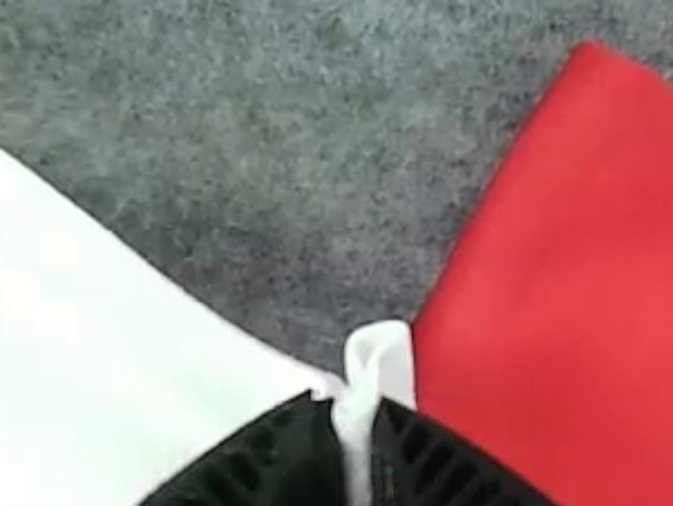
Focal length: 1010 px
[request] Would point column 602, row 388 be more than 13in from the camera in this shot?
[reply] No
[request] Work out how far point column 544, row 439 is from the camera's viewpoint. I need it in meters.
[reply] 0.196m
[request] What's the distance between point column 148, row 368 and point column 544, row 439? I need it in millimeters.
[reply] 81mm
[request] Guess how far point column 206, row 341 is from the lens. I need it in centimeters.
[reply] 16.0cm
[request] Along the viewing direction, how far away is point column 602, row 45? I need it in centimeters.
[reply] 18.6cm
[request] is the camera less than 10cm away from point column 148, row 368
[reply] No
